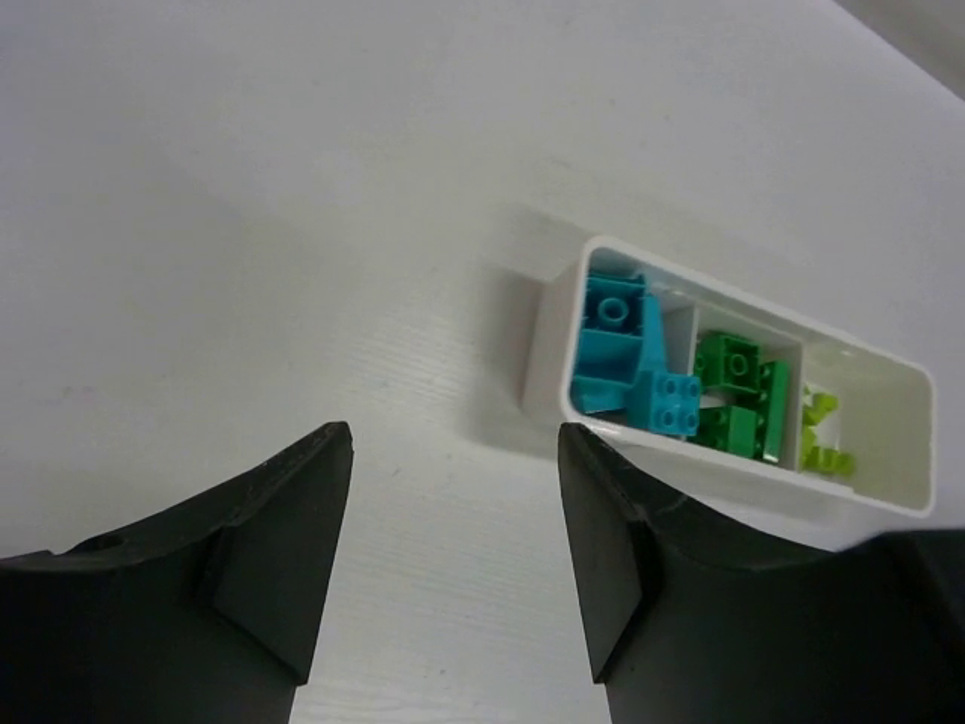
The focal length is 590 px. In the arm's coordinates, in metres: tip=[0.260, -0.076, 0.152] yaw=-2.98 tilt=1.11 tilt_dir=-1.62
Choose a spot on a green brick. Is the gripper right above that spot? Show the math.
Green brick: at (769, 403)
Going straight down, the gripper lands at: (354, 454)
Gap right in the picture ≈ 0.244 m
Gap up in the picture ≈ 0.031 m
Picture right, in the arm's axes = (cos(yaw), sin(yaw)) = (cos(-2.98), sin(-2.98)) = (-0.987, -0.161)
Picture up, in the arm's axes = (-sin(yaw), cos(yaw)) = (0.161, -0.987)
Move = gap right * picture right + gap up * picture up = 0.244 * (-0.987, -0.161) + 0.031 * (0.161, -0.987) = (-0.236, -0.070) m
Target = tip + move = (0.260, -0.076) + (-0.236, -0.070) = (0.024, -0.146) m
Length of the move = sqrt((-0.236)^2 + (-0.070)^2) = 0.246 m
Lined up (within 0.02 m)? 0.246 >= 0.02, so no
